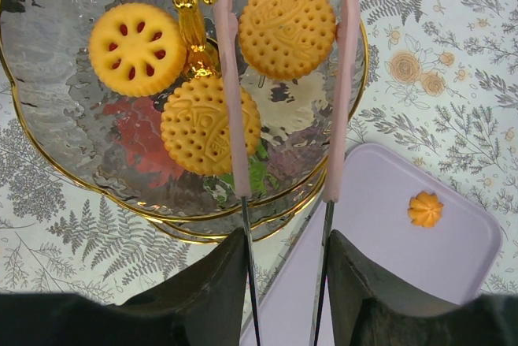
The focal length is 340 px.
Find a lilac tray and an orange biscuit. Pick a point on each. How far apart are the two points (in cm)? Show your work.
Lilac tray: pixel (439, 258), depth ≈ 41.4 cm
Orange biscuit: pixel (136, 42), depth ≈ 15.8 cm
Gap across the image ≈ 29.6 cm
Depth gap = 41.4 - 15.8 = 25.6 cm
Distance = √(gap across the image² + depth gap²) = √(29.6² + 25.6²) = 39.1 cm
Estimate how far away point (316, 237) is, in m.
0.399
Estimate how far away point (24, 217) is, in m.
0.368
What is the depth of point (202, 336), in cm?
6.8
